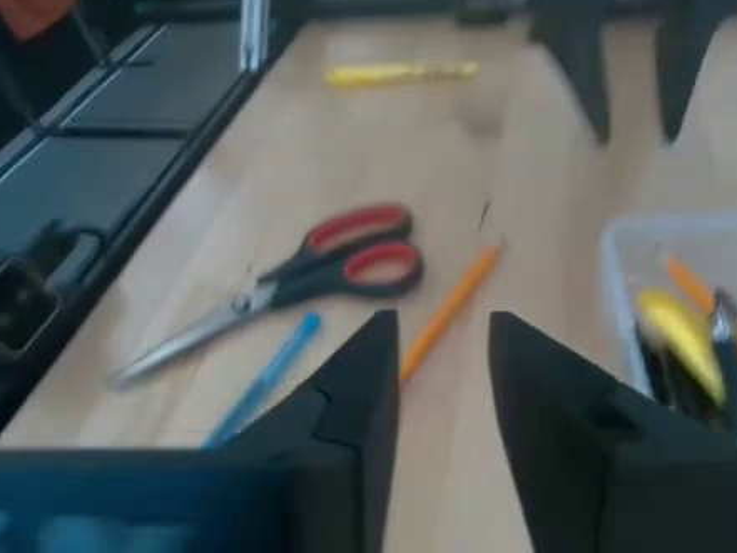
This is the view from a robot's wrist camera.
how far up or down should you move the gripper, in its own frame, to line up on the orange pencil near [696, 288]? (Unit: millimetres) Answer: 57 mm down
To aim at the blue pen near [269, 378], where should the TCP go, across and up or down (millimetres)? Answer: 81 mm to the left, 106 mm down
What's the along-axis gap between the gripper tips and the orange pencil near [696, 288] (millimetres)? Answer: 154 mm
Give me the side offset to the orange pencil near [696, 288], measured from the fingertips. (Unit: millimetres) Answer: 137 mm to the right
